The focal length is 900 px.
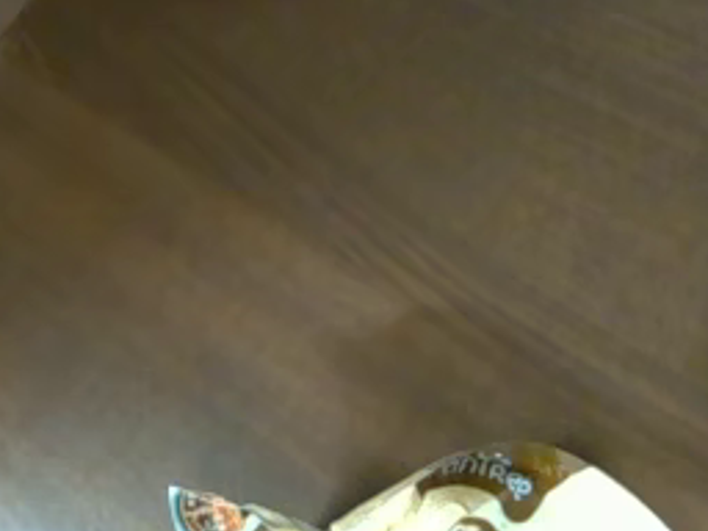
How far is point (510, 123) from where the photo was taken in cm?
49.9

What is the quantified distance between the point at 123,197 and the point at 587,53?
0.908ft

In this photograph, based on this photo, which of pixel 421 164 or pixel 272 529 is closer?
pixel 272 529

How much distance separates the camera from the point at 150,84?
1.830ft

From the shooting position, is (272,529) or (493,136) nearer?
(272,529)

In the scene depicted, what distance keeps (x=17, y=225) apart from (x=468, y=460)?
0.31m

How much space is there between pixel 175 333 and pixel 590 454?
229mm

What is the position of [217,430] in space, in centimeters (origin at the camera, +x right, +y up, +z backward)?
(-7.3, -8.7, -46.9)

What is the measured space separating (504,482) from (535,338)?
0.09m

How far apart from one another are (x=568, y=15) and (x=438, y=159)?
0.11m

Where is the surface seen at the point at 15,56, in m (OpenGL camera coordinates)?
(-0.220, 0.134, -0.588)

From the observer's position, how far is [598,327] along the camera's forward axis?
449 mm

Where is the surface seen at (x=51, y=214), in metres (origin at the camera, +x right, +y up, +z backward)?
(-0.182, 0.030, -0.540)

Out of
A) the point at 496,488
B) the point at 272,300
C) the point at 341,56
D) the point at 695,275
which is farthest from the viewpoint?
the point at 341,56

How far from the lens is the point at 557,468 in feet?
1.25

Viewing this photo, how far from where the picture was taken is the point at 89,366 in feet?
1.63

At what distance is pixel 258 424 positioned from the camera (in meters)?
0.47

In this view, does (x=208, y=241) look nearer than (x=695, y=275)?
No

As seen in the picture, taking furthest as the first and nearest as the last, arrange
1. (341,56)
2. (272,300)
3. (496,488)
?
(341,56), (272,300), (496,488)

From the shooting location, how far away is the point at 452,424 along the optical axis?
0.45 meters

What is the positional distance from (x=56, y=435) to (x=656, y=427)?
0.32 m

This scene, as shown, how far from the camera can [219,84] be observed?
0.55 metres

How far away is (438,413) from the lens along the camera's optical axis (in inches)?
17.70
